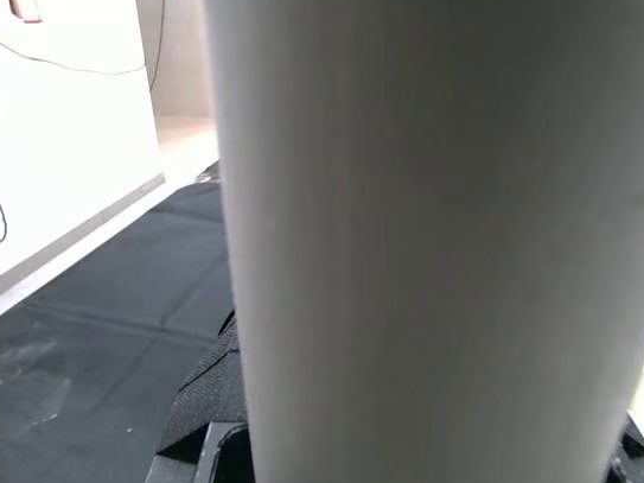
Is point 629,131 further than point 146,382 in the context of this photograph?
No

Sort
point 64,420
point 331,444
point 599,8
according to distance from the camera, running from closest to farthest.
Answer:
point 599,8
point 331,444
point 64,420

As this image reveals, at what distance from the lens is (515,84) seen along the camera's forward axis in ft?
0.126

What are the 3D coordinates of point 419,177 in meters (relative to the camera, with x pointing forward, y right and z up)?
(0.042, 0.009, 0.006)

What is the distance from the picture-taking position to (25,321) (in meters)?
0.440

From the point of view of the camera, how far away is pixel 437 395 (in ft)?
0.171

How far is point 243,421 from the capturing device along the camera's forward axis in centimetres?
6.7

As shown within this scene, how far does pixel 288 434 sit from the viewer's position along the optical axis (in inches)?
2.38

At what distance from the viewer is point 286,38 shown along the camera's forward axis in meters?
0.041

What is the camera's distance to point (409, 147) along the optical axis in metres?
0.041

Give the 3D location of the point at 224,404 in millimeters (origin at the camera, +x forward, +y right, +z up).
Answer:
(68, -14, -23)

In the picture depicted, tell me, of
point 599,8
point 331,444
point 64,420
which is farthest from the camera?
point 64,420

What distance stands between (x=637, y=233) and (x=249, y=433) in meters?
0.053

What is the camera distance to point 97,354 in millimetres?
403

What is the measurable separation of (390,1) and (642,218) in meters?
0.030

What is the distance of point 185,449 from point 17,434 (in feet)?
1.129

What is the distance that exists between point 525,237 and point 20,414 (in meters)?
0.402

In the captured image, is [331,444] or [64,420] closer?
[331,444]

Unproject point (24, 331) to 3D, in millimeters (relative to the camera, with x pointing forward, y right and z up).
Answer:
(427, -259, -78)

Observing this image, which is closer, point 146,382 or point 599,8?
point 599,8

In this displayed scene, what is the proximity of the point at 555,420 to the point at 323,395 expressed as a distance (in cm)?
2.6

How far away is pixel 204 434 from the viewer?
2.61 inches

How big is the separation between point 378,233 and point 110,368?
1.303 ft
